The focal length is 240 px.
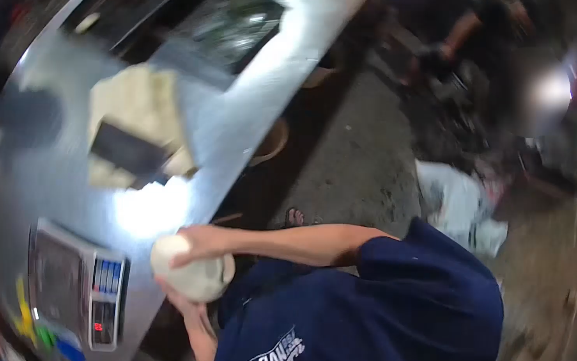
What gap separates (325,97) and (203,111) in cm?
121.2

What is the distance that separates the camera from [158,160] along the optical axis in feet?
1.744

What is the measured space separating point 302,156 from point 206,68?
1.044 meters

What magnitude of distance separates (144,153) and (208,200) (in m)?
0.218

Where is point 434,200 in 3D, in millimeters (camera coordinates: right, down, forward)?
(1053, 134, 1483)

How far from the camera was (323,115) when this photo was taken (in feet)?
5.452

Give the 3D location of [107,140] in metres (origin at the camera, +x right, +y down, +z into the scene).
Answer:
(-0.436, -0.103, 0.457)

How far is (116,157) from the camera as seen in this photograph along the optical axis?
0.479 meters

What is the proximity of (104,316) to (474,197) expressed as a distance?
228.8cm

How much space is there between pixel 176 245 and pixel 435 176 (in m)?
1.753

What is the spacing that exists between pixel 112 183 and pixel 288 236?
472 millimetres

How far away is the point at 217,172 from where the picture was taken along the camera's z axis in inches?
25.23

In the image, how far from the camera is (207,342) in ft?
1.347

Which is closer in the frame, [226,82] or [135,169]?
[135,169]

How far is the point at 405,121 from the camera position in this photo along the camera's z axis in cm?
176.3

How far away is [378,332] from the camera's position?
0.543 ft

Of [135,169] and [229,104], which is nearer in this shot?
[135,169]

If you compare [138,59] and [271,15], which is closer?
[138,59]

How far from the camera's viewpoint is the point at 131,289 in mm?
519

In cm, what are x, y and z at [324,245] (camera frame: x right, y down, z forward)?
(6.2, 10.7, 38.5)

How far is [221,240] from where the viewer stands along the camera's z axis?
403 mm
